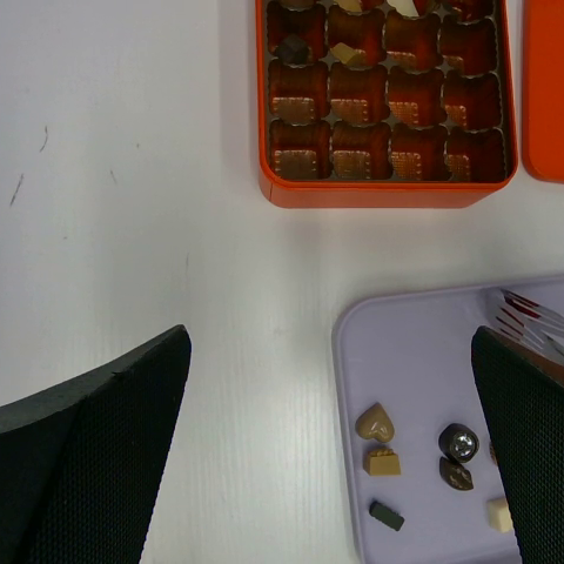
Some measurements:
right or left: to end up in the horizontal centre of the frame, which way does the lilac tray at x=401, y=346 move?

left

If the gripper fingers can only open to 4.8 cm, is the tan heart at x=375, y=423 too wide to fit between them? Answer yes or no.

no

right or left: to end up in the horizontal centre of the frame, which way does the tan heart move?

left

